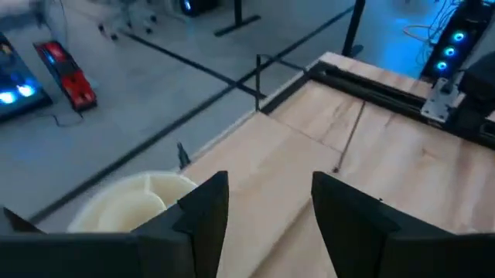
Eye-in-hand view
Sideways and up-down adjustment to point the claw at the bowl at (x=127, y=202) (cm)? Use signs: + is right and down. [-16.1, +12.1]
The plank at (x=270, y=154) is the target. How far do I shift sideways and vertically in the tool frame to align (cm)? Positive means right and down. [+3.1, +14.1]
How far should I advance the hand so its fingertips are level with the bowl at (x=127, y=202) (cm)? 16.6
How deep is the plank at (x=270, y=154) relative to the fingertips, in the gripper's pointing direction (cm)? 36.6
